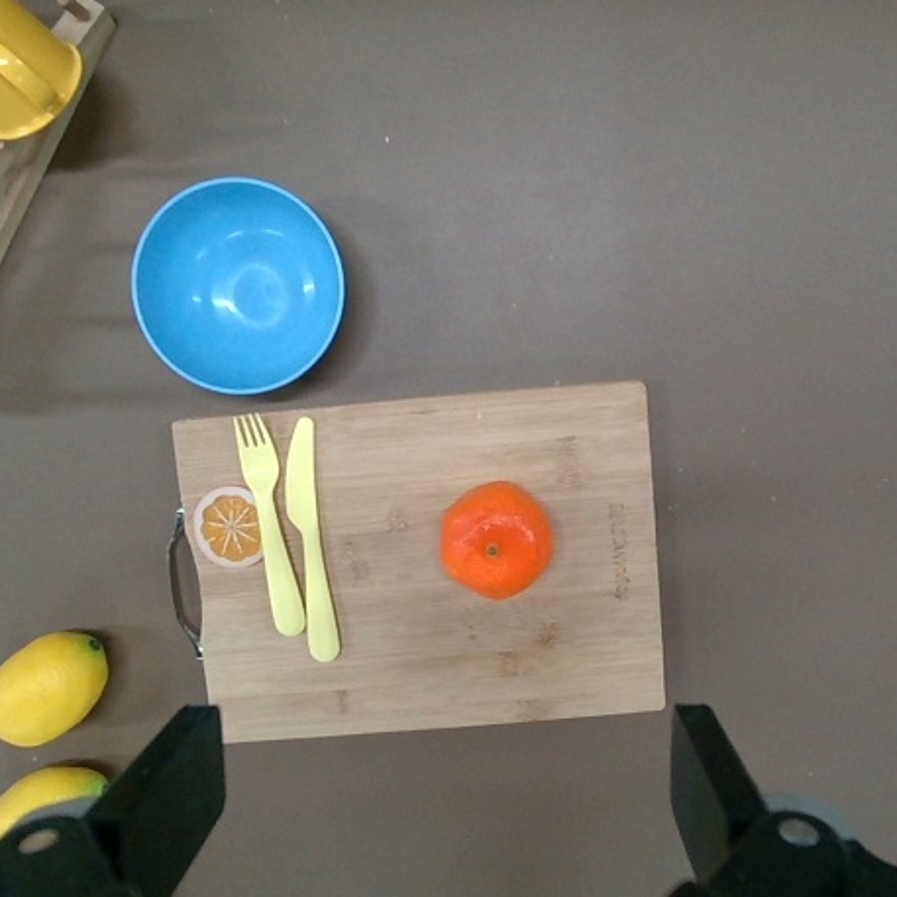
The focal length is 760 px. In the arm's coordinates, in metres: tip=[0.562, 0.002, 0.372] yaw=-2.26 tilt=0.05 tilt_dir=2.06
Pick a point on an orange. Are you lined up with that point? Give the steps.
Orange: pixel (497, 528)
Spot straight below the gripper: (492, 453)
Gap right in the image ≈ 0.003 m
Gap up in the image ≈ -0.039 m
Image right, in the arm's axes = (cos(yaw), sin(yaw)) = (cos(-2.26), sin(-2.26)) = (-0.636, -0.772)
Image up, in the arm's axes = (-sin(yaw), cos(yaw)) = (0.772, -0.636)
Move = gap right · image right + gap up · image up = 0.003 · (-0.636, -0.772) + (-0.039) · (0.772, -0.636) = (-0.032, 0.022) m
Target = tip + move = (0.562, 0.002) + (-0.032, 0.022) = (0.530, 0.024) m
Distance to move = √((-0.032)² + 0.022²) = 0.039 m
Lined up (within 0.02 m)? 0.039 ≥ 0.02, so no
